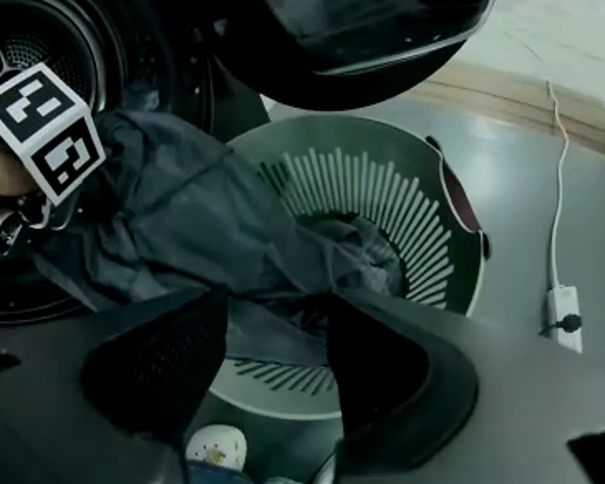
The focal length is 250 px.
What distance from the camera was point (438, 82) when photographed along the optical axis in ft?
2.61

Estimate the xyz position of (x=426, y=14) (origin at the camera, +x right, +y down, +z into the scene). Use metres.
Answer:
(0.173, -0.276, 0.218)

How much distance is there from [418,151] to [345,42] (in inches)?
6.10

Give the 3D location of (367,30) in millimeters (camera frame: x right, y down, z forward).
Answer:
(84, -240, 221)

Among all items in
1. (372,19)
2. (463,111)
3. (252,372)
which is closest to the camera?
(372,19)

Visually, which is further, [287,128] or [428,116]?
[428,116]

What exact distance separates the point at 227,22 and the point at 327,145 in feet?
0.69

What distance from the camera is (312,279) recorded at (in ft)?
1.34

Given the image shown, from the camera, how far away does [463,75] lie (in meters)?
0.80

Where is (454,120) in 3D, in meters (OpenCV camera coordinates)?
(0.437, -0.312, 0.587)

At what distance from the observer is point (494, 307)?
1.367 feet

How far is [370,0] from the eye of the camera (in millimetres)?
193

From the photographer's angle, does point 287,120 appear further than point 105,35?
No

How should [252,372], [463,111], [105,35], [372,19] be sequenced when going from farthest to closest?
1. [463,111]
2. [105,35]
3. [252,372]
4. [372,19]

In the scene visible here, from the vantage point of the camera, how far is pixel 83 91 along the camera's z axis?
16.59 inches

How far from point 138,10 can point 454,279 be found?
1.494 ft

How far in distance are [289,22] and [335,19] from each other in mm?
57

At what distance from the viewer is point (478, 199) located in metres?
0.49

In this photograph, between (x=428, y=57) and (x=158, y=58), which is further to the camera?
(x=428, y=57)

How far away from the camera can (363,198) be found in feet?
1.41

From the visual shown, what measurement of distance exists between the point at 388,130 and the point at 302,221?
0.28m

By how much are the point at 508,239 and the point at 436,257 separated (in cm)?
29.2

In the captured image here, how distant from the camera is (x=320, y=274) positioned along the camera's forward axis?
0.41 meters
